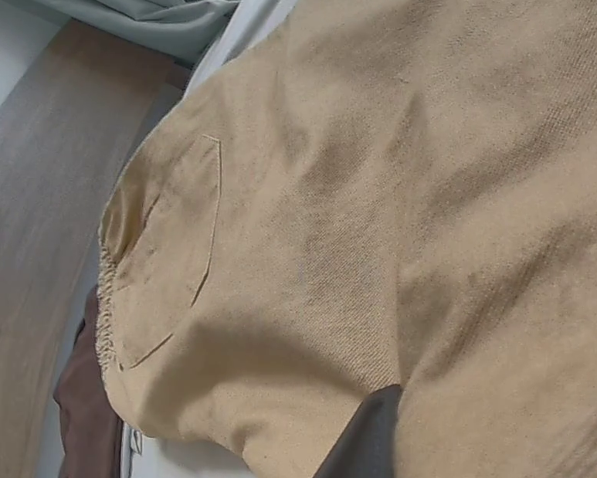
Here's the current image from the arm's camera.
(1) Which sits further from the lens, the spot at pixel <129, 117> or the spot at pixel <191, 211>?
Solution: The spot at pixel <129, 117>.
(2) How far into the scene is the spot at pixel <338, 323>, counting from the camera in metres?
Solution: 0.141 meters.
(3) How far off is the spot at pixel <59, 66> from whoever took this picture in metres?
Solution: 1.098 meters.
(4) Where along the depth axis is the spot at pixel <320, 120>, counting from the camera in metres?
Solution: 0.165 meters.
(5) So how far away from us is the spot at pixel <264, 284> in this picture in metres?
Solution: 0.165 meters.
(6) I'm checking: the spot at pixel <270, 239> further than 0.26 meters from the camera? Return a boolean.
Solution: False
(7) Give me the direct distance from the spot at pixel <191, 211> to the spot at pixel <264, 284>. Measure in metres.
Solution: 0.104 meters.
